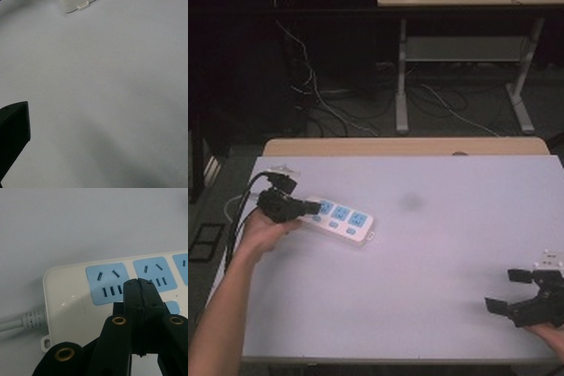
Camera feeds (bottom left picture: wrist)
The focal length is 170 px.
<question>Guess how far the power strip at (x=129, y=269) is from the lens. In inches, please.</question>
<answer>approximately 5.7in</answer>
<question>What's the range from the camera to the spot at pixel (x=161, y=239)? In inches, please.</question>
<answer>approximately 8.0in</answer>
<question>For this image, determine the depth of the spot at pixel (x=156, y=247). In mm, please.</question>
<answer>approximately 196mm</answer>
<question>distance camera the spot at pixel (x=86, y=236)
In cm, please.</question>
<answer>approximately 19.4cm</answer>
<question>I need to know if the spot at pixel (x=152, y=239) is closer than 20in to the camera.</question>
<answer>yes</answer>
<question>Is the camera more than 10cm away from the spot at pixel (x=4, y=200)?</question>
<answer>yes</answer>
